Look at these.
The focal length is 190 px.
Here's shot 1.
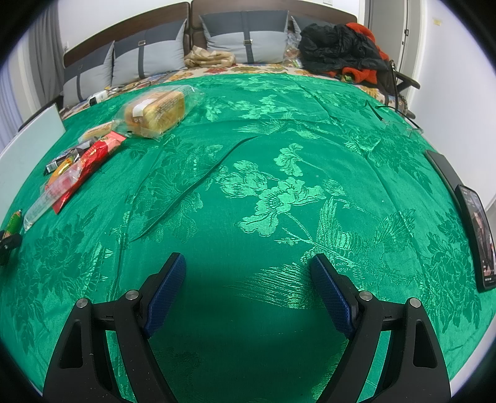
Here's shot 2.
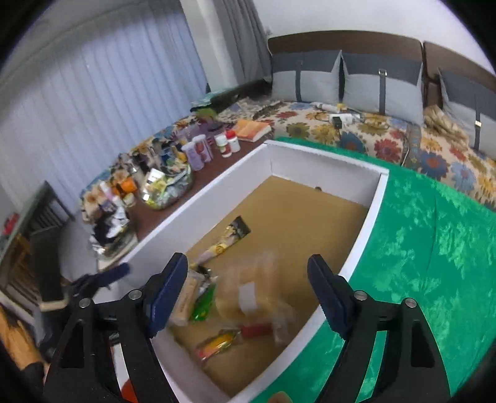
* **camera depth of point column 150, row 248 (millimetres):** 349
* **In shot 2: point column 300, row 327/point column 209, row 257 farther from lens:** point column 209, row 257
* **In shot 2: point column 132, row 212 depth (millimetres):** 733
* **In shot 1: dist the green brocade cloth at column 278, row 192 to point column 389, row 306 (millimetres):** 116
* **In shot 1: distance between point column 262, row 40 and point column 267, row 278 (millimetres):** 1306
